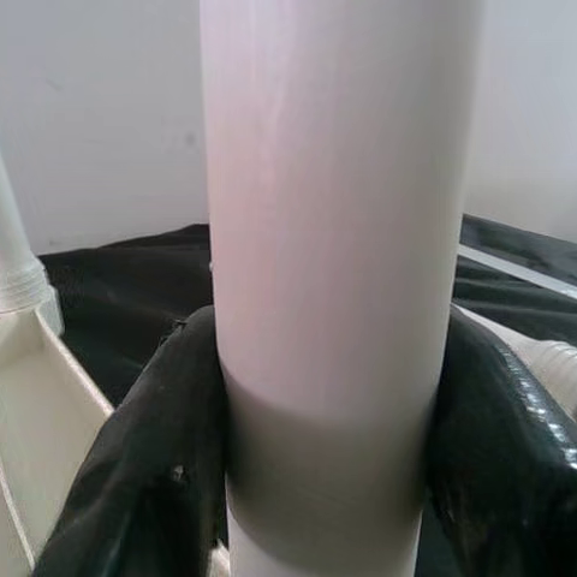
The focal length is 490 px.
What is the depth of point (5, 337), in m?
0.358
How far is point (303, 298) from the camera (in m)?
0.060
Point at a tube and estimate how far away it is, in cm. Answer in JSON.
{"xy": [337, 101], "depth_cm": 5.5}
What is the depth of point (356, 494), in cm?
6.8
